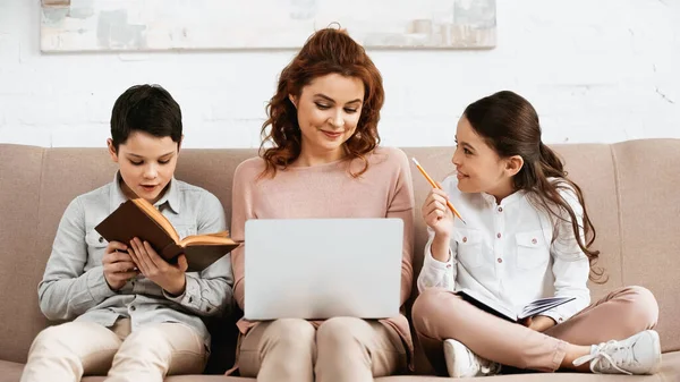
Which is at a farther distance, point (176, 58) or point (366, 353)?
point (176, 58)

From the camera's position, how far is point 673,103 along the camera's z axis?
2980 millimetres

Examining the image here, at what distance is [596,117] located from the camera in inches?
116

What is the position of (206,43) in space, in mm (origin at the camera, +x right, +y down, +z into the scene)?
(-420, -465, 2832)

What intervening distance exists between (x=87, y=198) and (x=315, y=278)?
804mm

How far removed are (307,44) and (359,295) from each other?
2.45 ft

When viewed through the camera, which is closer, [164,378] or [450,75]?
[164,378]

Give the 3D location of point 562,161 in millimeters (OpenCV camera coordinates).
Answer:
(628, -83, 2529)

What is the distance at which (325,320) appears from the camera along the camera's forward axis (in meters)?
2.07

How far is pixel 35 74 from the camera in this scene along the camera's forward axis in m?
2.84

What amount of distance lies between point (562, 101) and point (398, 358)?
4.07 ft

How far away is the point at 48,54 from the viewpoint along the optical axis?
9.32 feet

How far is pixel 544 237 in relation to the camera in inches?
91.7

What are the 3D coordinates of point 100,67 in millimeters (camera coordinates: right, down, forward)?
(-761, -392, 2848)

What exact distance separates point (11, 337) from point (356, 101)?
1.10m

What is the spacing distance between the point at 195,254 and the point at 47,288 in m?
0.49

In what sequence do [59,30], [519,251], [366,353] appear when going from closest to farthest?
[366,353]
[519,251]
[59,30]

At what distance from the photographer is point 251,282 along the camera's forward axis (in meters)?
1.94

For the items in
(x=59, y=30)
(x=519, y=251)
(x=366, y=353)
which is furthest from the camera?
(x=59, y=30)

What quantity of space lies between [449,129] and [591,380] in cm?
118

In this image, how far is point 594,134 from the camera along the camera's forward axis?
2.96 metres

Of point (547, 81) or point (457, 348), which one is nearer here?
point (457, 348)

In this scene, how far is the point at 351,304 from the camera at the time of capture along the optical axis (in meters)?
2.00
